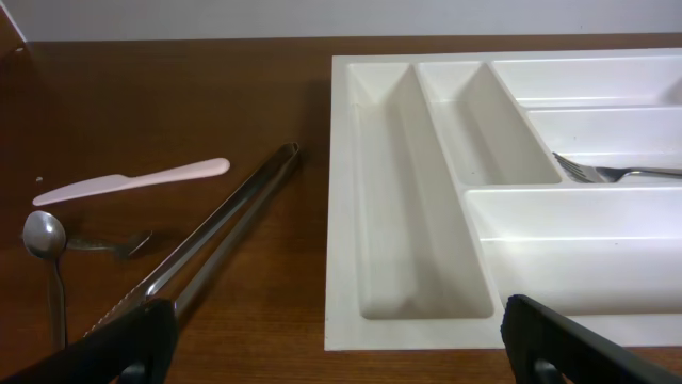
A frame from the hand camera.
Input: If the photo were flipped horizontally, which side would the metal spoon at [44, 228] be on, right or left? Return JSON.
Output: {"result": "right"}
Input: Scanning the photo from the right edge inward, does the metal spoon at [44, 228] show up earlier than the fork at [588, 174]? Return JSON.
Output: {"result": "no"}
Input: Which half of the picture would contain the fork at [588, 174], right or left, after a flip that keeps the left and right edges where they are? Return JSON.
Output: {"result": "right"}
